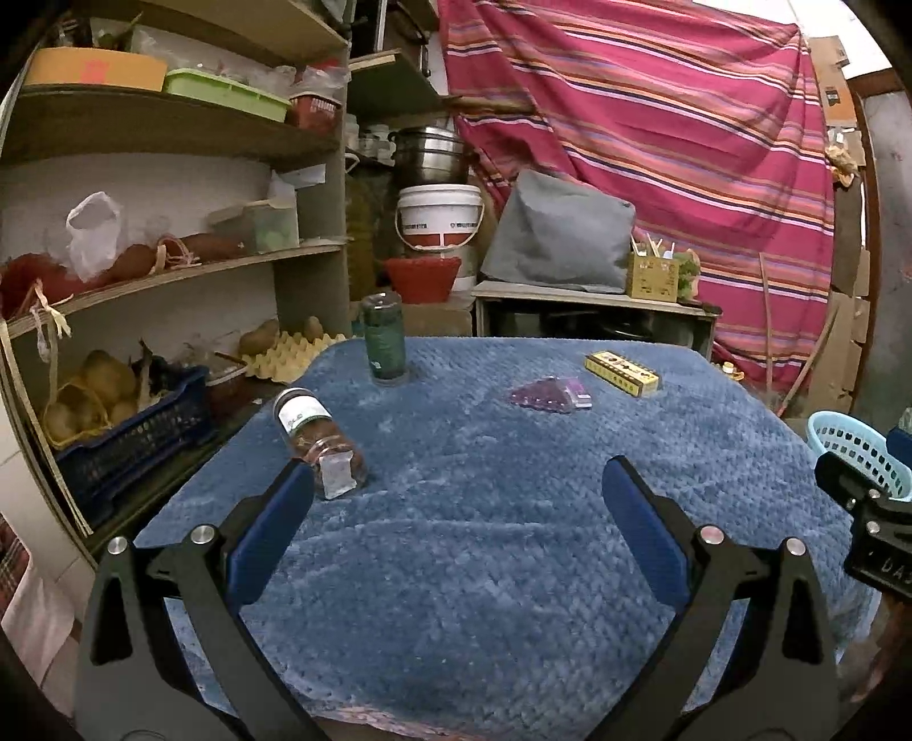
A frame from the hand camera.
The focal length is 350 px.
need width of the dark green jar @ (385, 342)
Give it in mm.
around 56 mm
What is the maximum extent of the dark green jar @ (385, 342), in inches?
around 4.8 in
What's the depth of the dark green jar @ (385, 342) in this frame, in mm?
around 466 mm
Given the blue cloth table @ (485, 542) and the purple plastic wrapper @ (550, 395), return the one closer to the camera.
the blue cloth table
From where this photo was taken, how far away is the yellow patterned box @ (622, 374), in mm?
around 471 mm
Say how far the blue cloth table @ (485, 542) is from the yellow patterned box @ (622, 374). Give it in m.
around 0.344 m
